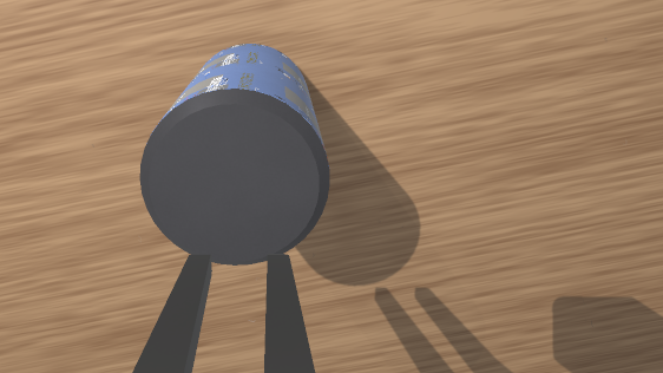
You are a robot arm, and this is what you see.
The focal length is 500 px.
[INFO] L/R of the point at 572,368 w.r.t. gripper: right
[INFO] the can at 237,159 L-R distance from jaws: left 0.2 cm
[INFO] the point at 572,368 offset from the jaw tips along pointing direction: 15.0 cm
